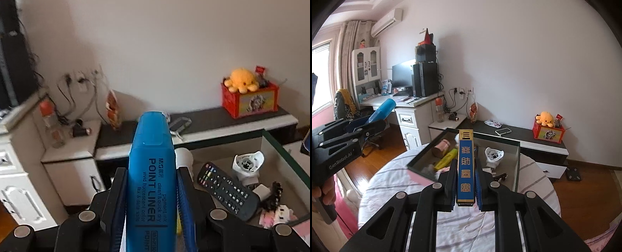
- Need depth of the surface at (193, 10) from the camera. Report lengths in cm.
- It's about 113.9 cm away.
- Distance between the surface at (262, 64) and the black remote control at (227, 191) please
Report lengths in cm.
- About 129.5 cm, straight-line.
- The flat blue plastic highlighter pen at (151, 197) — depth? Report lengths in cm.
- The camera is 10.0 cm from the flat blue plastic highlighter pen at (151, 197).
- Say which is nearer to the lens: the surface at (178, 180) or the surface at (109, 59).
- Looks like the surface at (178, 180).
